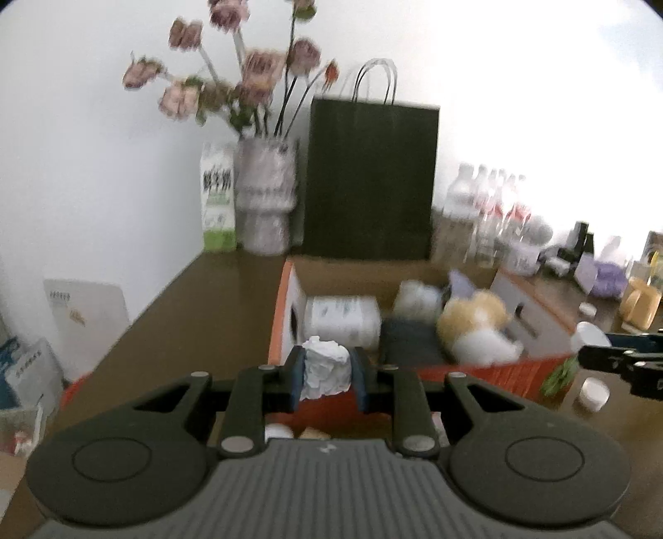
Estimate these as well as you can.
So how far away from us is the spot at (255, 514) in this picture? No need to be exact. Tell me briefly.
The z-distance from the camera to the spot at (255, 514) is 4 cm.
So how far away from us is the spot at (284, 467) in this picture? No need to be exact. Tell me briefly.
The z-distance from the camera to the spot at (284, 467) is 5 cm.
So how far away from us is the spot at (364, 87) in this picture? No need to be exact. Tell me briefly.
The z-distance from the camera to the spot at (364, 87) is 60 cm.
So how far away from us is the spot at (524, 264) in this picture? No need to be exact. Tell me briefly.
The z-distance from the camera to the spot at (524, 264) is 61 cm.
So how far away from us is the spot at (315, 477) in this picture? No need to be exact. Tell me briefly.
The z-distance from the camera to the spot at (315, 477) is 5 cm.
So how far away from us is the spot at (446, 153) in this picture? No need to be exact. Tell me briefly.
The z-distance from the camera to the spot at (446, 153) is 66 cm.
